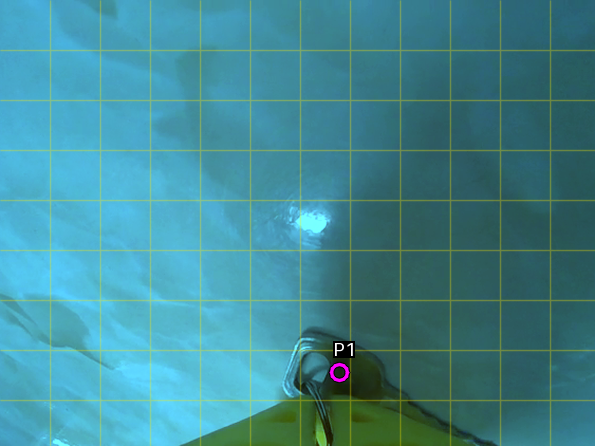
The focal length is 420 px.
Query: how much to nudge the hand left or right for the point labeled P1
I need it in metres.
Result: Looks like 0.003 m to the right.
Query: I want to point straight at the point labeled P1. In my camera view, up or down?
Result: In the picture, up.
